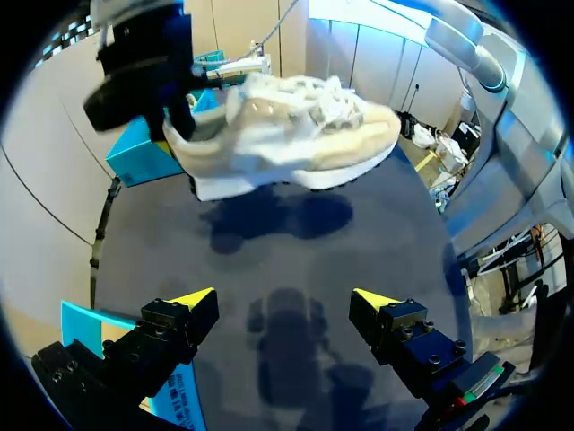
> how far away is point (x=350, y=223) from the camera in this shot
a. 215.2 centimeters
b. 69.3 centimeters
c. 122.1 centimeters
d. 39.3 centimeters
d
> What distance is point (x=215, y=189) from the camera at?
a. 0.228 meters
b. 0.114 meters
a
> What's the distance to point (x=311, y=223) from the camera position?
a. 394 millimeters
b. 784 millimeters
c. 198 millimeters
a
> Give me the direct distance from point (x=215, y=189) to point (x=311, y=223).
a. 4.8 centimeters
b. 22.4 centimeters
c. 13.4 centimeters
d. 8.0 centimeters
b
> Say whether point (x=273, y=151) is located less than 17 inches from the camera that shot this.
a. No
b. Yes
b
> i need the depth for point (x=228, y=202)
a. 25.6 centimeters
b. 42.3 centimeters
b
